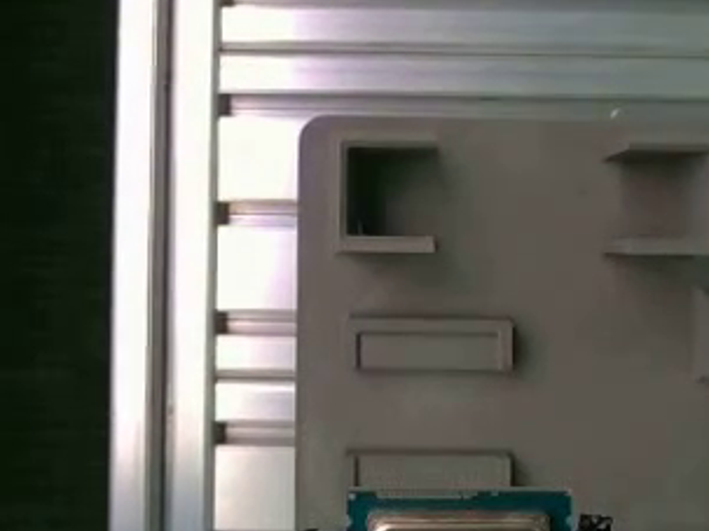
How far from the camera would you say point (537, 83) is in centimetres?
33.7

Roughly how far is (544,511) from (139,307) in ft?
0.721

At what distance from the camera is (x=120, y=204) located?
344 mm

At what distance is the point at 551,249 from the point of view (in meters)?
0.331

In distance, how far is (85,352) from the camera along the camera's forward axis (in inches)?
48.29

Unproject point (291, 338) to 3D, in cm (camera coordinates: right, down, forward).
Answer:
(-2.3, 2.6, 34.4)

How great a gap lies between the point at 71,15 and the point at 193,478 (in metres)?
1.002

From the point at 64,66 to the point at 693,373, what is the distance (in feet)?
3.474

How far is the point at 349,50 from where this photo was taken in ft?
1.117

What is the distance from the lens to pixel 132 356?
345mm

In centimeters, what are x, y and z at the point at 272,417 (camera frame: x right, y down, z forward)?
(-3.0, 5.5, 34.6)

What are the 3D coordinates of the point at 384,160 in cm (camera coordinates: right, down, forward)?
(1.1, -3.8, 33.4)

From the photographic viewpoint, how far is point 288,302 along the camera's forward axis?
1.129ft

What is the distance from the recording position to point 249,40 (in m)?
0.342

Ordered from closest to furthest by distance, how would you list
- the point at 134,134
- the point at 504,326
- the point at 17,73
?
the point at 504,326 → the point at 134,134 → the point at 17,73

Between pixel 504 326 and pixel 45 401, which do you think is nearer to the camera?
pixel 504 326

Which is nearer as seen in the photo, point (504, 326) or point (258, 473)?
point (504, 326)

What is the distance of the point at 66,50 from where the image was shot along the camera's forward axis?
1213mm

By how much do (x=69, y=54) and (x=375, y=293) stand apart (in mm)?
998

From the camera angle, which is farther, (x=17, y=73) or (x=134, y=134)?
(x=17, y=73)

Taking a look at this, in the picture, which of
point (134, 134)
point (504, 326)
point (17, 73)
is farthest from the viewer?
point (17, 73)

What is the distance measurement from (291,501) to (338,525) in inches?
0.85

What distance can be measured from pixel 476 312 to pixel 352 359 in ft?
0.158
